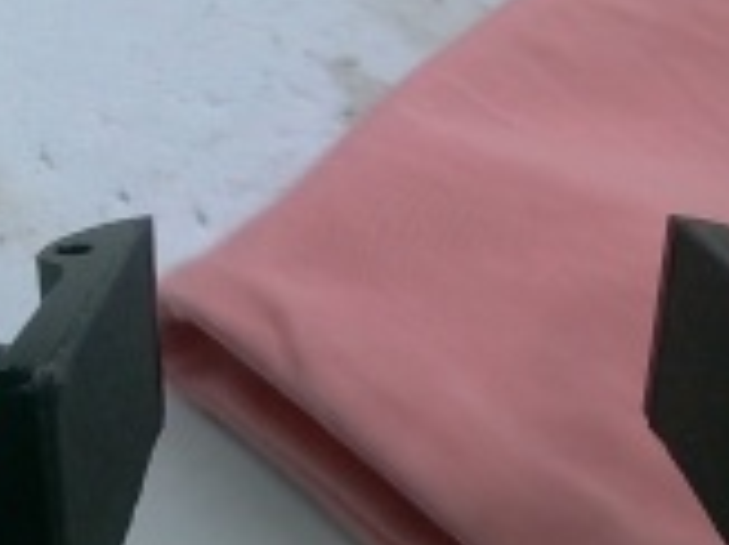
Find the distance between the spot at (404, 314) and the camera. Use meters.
0.142 meters from the camera.

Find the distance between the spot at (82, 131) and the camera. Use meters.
0.170 meters from the camera.

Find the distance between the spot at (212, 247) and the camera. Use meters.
0.153 meters from the camera.

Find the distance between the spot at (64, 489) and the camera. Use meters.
0.073 meters from the camera.

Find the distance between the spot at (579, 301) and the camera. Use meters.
0.151 meters from the camera.

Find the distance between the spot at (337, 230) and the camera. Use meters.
0.156 meters from the camera.

